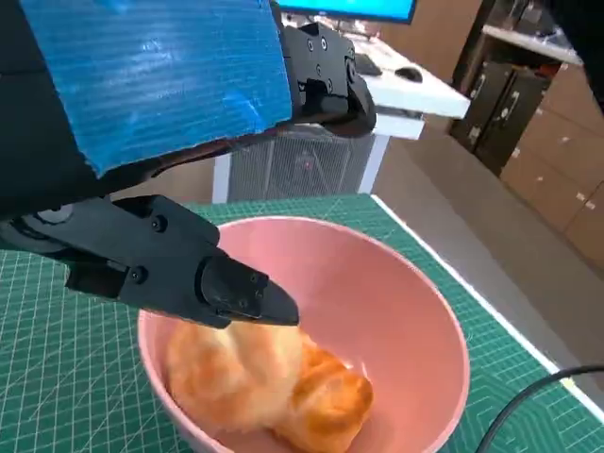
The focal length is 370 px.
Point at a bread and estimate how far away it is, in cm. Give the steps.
Position in the image: (332, 396)
Endpoints: (293, 389), (368, 413)
Span in the image = sqrt((368 - 293)**2 + (413 - 389)**2) = 79 px
Actual span ~ 4.6 cm
Depth = focal length * actual span / span in the image = 370 * 4.6 / 79 = 21.5 cm
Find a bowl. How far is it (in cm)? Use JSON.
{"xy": [370, 307], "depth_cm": 29.5}
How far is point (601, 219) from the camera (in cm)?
192.4
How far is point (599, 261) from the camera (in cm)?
192.7
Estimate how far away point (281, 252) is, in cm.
30.8
